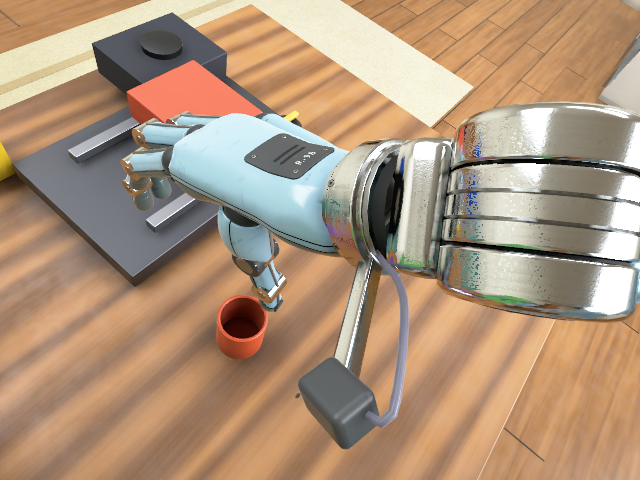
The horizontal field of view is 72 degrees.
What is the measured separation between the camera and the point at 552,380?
1.347 metres

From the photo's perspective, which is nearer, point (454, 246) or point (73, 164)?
point (454, 246)

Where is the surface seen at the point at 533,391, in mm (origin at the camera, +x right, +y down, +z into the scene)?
(641, 455, 1314)

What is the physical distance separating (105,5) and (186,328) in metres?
1.951

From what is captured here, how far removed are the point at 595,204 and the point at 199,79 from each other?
49.6cm

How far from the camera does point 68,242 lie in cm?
47.7

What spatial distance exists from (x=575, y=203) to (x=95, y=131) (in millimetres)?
548

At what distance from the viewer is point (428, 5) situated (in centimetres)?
245.6

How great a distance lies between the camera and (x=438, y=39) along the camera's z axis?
2.283 meters

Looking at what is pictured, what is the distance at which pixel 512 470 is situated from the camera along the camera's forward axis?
117.6 cm

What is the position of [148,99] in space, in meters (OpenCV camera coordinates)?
(-0.194, -0.159, 0.496)

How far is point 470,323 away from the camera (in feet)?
1.731

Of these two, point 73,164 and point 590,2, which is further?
point 590,2

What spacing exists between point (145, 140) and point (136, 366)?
231 mm

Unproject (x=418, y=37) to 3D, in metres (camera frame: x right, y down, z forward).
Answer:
(0.507, -1.043, 2.253)

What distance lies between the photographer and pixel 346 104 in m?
0.698

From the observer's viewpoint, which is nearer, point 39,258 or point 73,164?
point 39,258

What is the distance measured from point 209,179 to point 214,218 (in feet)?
0.907

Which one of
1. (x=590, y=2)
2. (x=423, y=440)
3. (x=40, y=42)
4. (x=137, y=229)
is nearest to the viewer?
(x=423, y=440)

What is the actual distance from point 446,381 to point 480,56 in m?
2.225

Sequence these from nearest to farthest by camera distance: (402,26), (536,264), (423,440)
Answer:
(536,264) → (423,440) → (402,26)

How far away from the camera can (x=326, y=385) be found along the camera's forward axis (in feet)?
0.501

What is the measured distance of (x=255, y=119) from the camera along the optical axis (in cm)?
26.9
